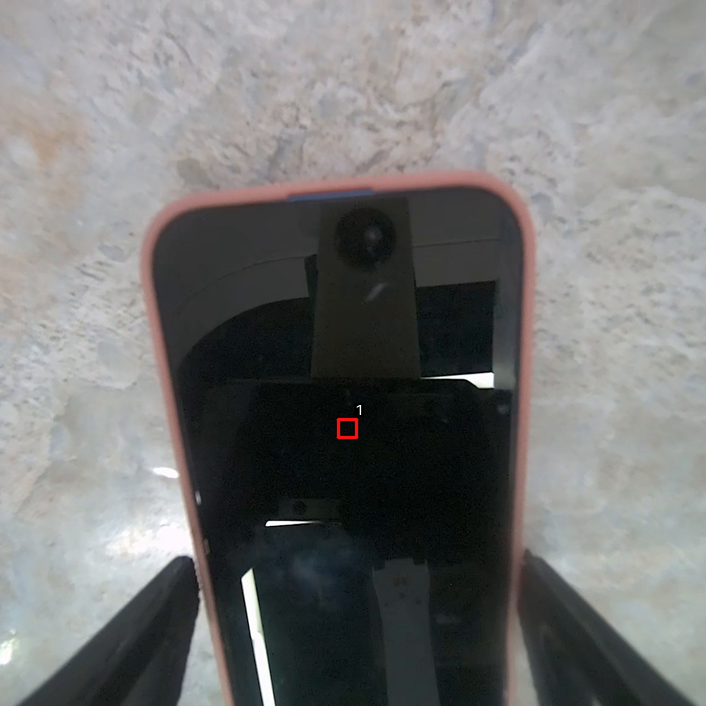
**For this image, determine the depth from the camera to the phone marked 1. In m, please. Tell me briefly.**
Around 0.086 metres.

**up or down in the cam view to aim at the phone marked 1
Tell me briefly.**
Up.

